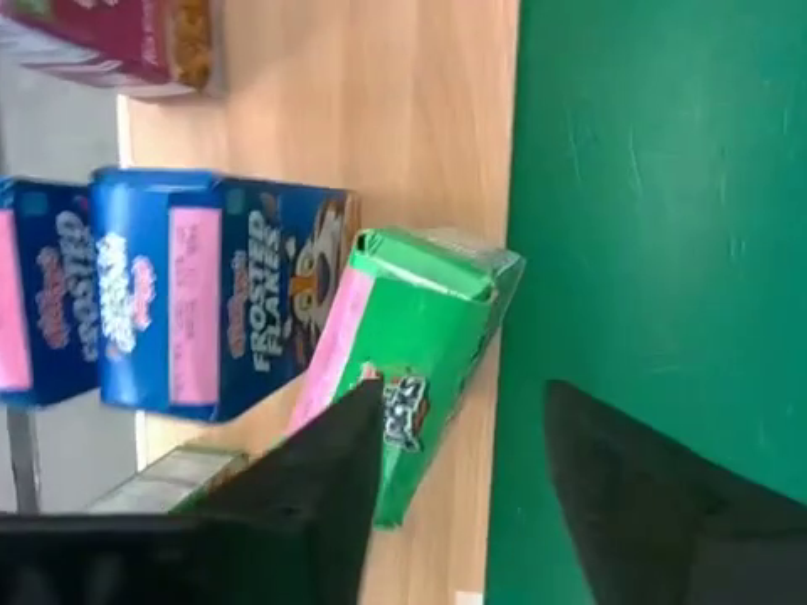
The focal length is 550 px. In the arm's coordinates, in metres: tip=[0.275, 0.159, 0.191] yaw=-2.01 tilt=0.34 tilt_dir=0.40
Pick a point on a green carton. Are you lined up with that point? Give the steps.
Green carton: pixel (427, 284)
Spot straight below the gripper: (487, 366)
Error right in the picture: about -0.013 m
Error up in the picture: about 0.021 m
Picture right, in the arm's axes = (cos(yaw), sin(yaw)) = (cos(-2.01), sin(-2.01)) = (-0.425, -0.905)
Picture up, in the arm's axes = (-sin(yaw), cos(yaw)) = (0.905, -0.425)
Move = error right * picture right + error up * picture up = -0.013 * (-0.425, -0.905) + 0.021 * (0.905, -0.425) = (0.025, 0.003) m
New position = tip + move = (0.275, 0.159) + (0.025, 0.003) = (0.300, 0.162) m
Length of the move = sqrt(0.025^2 + 0.003^2) = 0.025 m
Lined up (within 0.02 m)? 0.025 >= 0.02, so no
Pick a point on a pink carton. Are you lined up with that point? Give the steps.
Pink carton: pixel (125, 44)
Spot straight below the gripper: (487, 366)
Error right in the picture: about -0.139 m
Error up in the picture: about 0.105 m
Picture right, in the arm's axes = (cos(yaw), sin(yaw)) = (cos(-2.01), sin(-2.01)) = (-0.425, -0.905)
Picture up, in the arm's axes = (-sin(yaw), cos(yaw)) = (0.905, -0.425)
Move = error right * picture right + error up * picture up = -0.139 * (-0.425, -0.905) + 0.105 * (0.905, -0.425) = (0.154, 0.081) m
New position = tip + move = (0.275, 0.159) + (0.154, 0.081) = (0.429, 0.240) m
Length of the move = sqrt(0.154^2 + 0.081^2) = 0.174 m
Lined up (within 0.02 m)? 0.174 >= 0.02, so no
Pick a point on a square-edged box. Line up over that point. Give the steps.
Square-edged box: pixel (0, 241)
Spot straight below the gripper: (487, 366)
Error right in the picture: about -0.141 m
Error up in the picture: about 0.033 m
Picture right, in the arm's axes = (cos(yaw), sin(yaw)) = (cos(-2.01), sin(-2.01)) = (-0.425, -0.905)
Picture up, in the arm's axes = (-sin(yaw), cos(yaw)) = (0.905, -0.425)
Move = error right * picture right + error up * picture up = -0.141 * (-0.425, -0.905) + 0.033 * (0.905, -0.425) = (0.090, 0.114) m
New position = tip + move = (0.275, 0.159) + (0.090, 0.114) = (0.365, 0.273) m
Length of the move = sqrt(0.090^2 + 0.114^2) = 0.145 m
Lined up before the move (within 0.02 m)? 0.145 >= 0.02, so no
